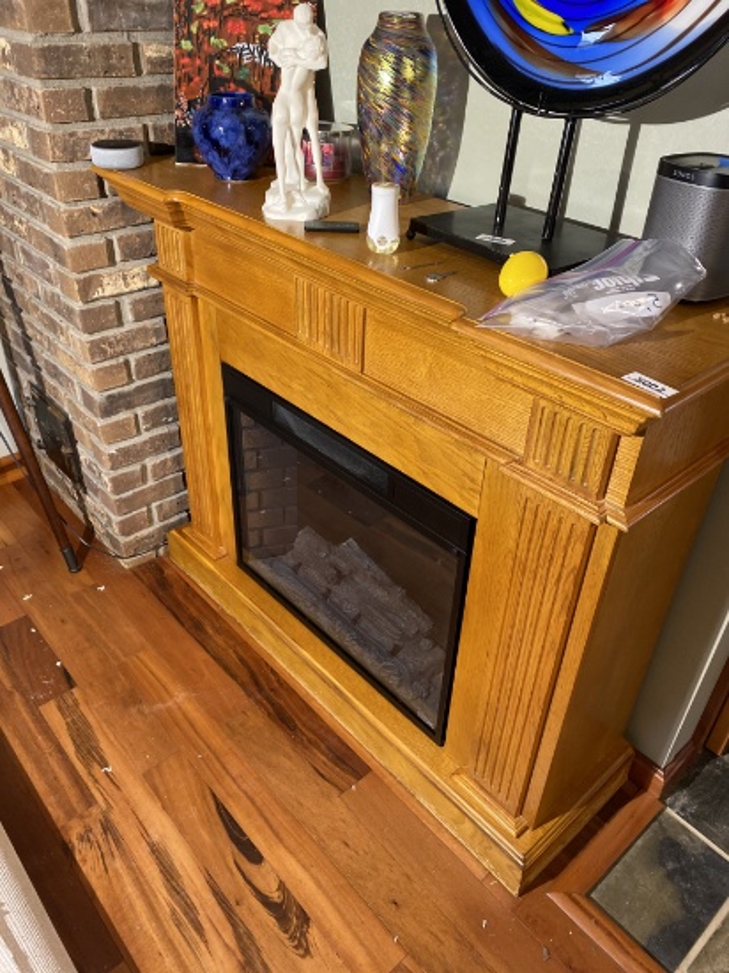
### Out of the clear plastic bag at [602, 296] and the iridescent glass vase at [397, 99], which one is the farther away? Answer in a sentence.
Seen from the camera, of the clear plastic bag at [602, 296] and the iridescent glass vase at [397, 99] the further one is the iridescent glass vase.

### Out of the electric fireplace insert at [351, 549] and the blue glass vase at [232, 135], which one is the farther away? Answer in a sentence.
Seen from the camera, of the electric fireplace insert at [351, 549] and the blue glass vase at [232, 135] the further one is the electric fireplace insert.

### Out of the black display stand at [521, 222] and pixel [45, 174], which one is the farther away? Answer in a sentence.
Seen from the camera, of the black display stand at [521, 222] and pixel [45, 174] the further one is pixel [45, 174].

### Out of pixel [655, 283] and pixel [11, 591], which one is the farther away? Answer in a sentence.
Seen from the camera, of pixel [655, 283] and pixel [11, 591] the further one is pixel [11, 591].

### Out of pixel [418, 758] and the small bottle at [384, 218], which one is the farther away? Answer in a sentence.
Seen from the camera, of pixel [418, 758] and the small bottle at [384, 218] the further one is pixel [418, 758].

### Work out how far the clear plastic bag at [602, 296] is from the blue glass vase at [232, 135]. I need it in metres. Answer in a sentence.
The clear plastic bag at [602, 296] and the blue glass vase at [232, 135] sit about 0.63 meters from each other.

